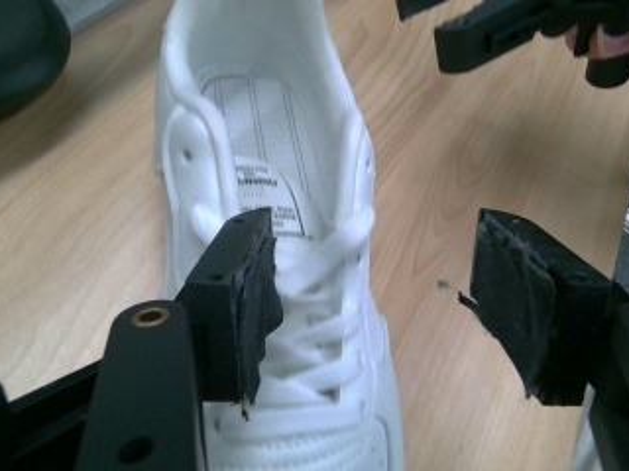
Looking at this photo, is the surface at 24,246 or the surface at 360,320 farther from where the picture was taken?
surface at 24,246
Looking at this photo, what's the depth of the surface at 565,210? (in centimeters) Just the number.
30
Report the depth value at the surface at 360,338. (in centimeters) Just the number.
14
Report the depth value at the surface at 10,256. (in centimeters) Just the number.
19
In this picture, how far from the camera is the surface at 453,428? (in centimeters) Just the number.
22
